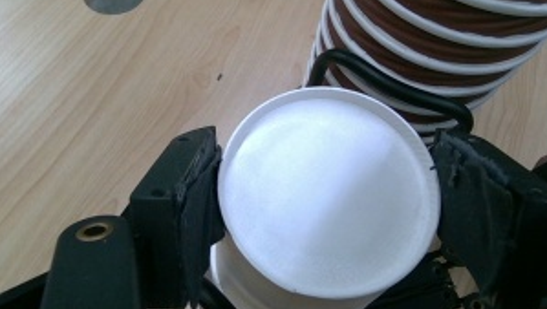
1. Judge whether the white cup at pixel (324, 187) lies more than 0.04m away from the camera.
Yep.
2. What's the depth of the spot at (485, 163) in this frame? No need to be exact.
It's about 0.08m away.
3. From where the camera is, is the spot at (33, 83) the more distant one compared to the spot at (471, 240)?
Yep.
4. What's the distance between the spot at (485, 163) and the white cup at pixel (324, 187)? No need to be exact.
Approximately 0.04m.
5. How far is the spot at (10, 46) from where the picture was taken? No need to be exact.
About 0.30m.
